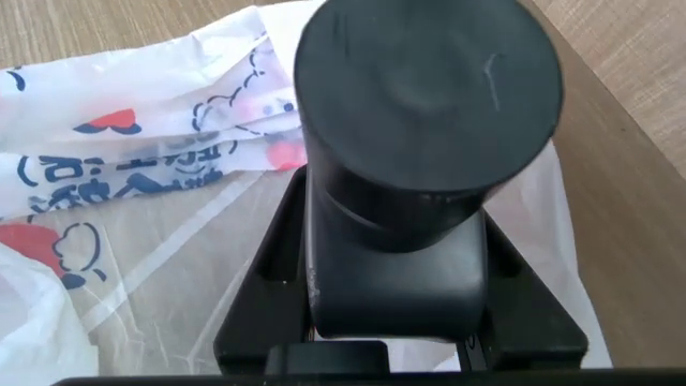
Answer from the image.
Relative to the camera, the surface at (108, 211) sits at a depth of 7.6 inches.
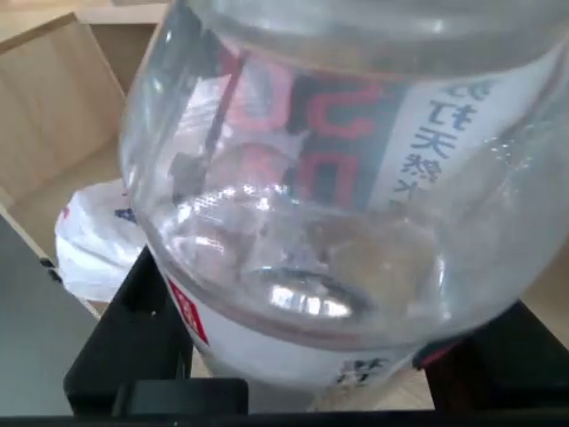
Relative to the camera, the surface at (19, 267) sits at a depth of 69.1 inches.
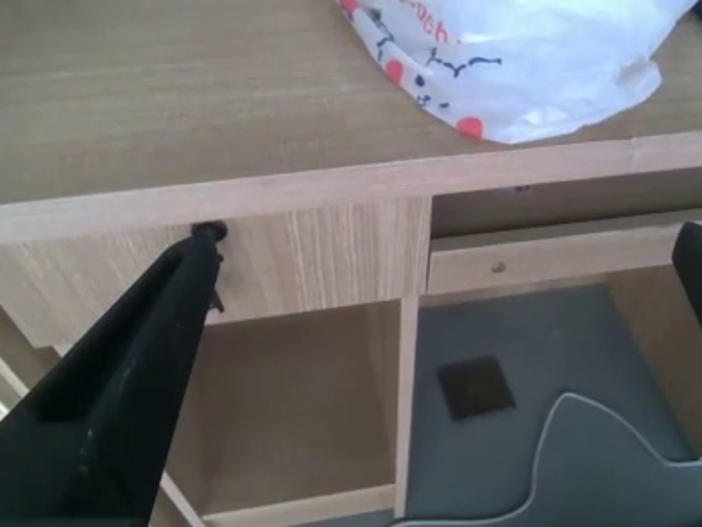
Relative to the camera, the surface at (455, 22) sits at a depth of 12.6 inches.
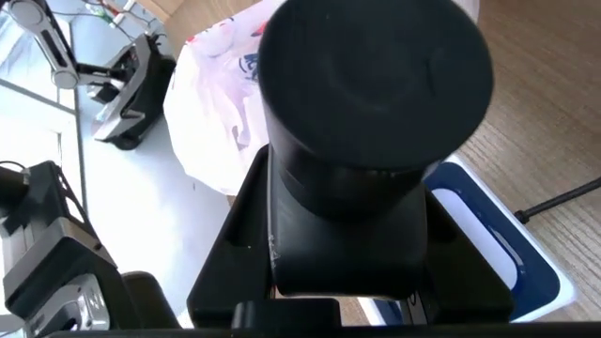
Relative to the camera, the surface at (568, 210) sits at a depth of 7.7 inches.
